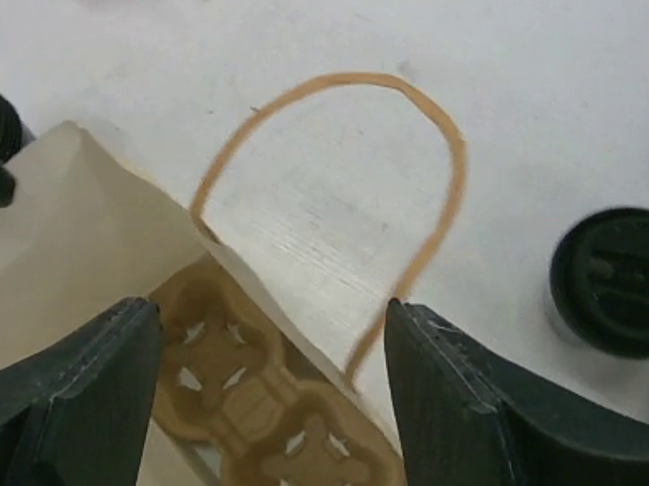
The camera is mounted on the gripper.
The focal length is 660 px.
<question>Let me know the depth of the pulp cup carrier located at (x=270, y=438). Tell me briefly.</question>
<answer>Looks like 17.6 inches.</answer>
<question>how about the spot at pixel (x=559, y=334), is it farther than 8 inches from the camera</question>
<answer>yes</answer>
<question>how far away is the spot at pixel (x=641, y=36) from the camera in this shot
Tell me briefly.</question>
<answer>21.0 inches.</answer>
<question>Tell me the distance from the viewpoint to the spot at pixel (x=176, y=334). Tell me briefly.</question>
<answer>Somewhere near 18.5 inches.</answer>
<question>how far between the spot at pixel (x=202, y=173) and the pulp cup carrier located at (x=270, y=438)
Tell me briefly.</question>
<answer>About 8.6 inches.</answer>
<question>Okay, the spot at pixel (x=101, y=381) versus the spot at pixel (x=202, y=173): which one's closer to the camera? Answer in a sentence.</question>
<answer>I'd say the spot at pixel (x=101, y=381).</answer>
